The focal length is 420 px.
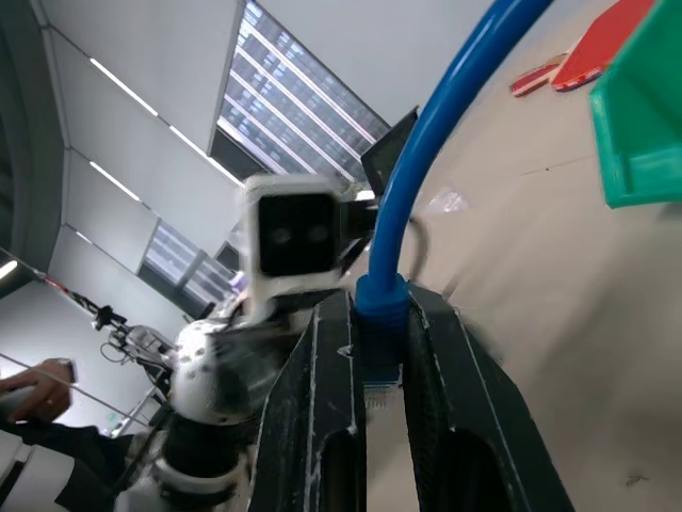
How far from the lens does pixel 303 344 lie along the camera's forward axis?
0.07 meters

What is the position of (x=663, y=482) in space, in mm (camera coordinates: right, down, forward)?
(111, 77, 142)

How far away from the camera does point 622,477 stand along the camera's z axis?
0.15 m

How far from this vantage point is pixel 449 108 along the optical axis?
66 mm

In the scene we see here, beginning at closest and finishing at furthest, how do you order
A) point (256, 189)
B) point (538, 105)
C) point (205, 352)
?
point (256, 189), point (205, 352), point (538, 105)

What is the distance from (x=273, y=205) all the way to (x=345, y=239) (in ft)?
0.14

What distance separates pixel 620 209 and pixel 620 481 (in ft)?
0.55

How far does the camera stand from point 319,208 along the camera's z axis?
8.13 inches

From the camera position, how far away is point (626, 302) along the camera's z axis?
0.673 ft

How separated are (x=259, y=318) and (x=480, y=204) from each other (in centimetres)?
29.7

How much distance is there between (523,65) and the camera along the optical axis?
0.68 metres

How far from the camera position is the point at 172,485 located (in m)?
0.29

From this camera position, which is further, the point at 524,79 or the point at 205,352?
the point at 524,79

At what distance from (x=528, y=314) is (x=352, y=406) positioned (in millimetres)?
229

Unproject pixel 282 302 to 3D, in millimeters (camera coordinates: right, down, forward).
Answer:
(-29, 25, 226)

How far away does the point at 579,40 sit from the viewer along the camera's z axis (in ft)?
1.80

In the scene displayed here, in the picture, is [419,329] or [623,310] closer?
[419,329]
